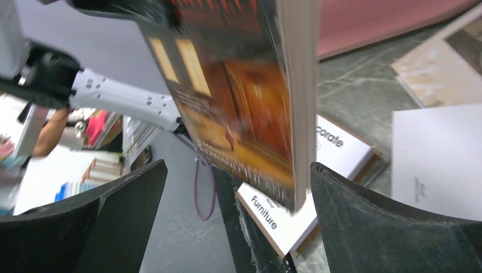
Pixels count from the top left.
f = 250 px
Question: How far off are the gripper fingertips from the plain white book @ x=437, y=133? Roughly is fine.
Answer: around 23 cm

